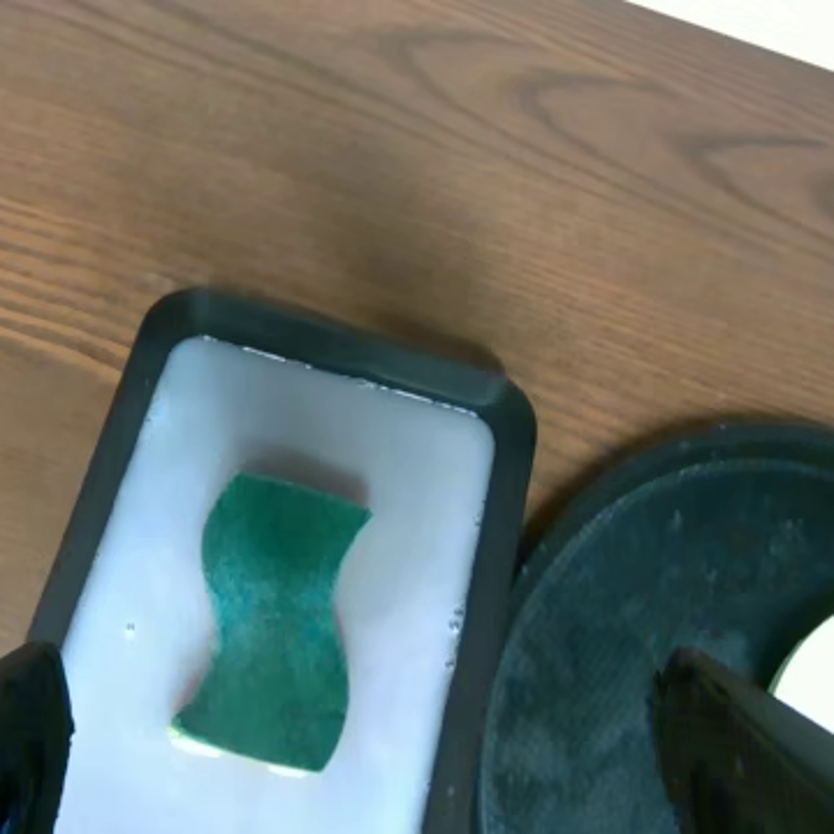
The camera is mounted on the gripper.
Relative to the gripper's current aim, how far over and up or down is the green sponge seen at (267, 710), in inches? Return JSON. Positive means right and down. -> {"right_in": -1.5, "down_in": 6.7}
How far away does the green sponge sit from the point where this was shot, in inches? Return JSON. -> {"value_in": 12.0}
